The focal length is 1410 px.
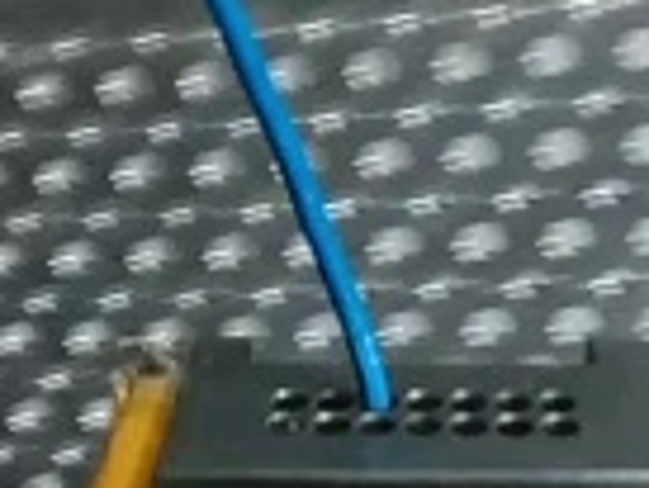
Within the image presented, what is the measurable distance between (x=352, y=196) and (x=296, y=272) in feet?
0.077

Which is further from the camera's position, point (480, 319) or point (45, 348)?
point (45, 348)

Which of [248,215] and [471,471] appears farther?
[248,215]

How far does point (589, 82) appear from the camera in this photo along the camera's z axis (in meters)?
0.306

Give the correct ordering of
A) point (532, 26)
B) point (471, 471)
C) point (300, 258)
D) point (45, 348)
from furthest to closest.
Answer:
point (45, 348) → point (300, 258) → point (532, 26) → point (471, 471)

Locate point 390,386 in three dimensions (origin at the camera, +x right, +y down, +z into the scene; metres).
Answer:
(0.006, 0.013, 0.124)

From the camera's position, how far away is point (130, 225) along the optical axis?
0.346 metres

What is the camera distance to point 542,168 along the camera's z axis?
12.34 inches

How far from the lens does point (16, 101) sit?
347 mm

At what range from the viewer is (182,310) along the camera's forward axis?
1.137 feet

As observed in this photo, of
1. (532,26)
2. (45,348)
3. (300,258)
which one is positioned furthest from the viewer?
(45,348)

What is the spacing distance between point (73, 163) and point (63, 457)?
0.077 m

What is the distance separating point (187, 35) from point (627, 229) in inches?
4.31

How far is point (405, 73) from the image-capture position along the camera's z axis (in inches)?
12.51

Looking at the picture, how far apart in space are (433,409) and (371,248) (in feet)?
0.684

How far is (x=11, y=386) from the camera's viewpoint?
36.5cm

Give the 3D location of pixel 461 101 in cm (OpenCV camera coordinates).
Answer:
(3.1, -3.1, 31.6)

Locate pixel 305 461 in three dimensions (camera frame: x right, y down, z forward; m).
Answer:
(-0.002, 0.018, 0.115)

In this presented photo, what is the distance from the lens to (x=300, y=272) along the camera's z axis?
13.21 inches

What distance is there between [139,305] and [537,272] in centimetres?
9.9

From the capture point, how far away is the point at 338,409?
0.122m
